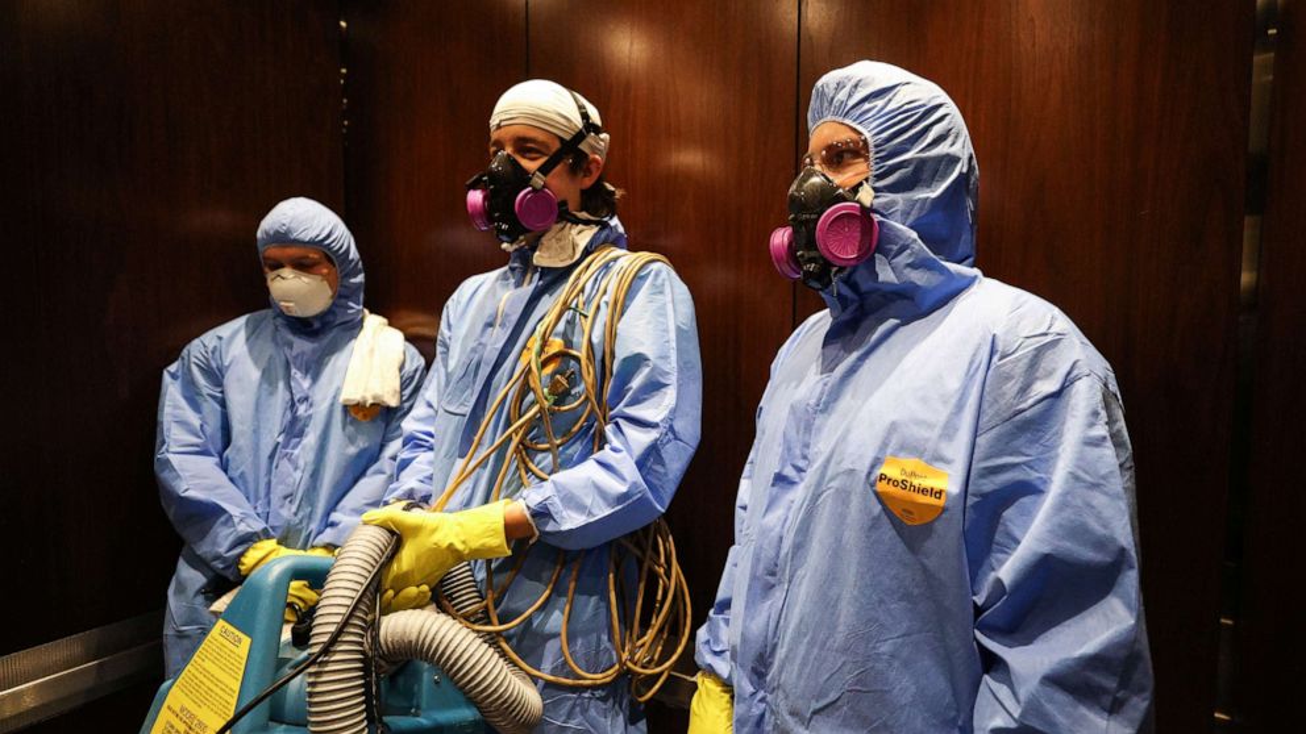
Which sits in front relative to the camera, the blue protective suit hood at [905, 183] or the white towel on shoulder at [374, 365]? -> The blue protective suit hood, I think.
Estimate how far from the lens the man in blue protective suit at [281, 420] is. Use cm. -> Looks like 177.5 centimeters.
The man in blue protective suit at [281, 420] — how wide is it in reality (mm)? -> Something like 449 millimeters.
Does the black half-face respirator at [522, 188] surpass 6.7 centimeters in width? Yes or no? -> yes
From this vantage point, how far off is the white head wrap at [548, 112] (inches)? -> Approximately 56.3 inches.
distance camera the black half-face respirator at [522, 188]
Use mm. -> Somewhere near 1415 millimeters.
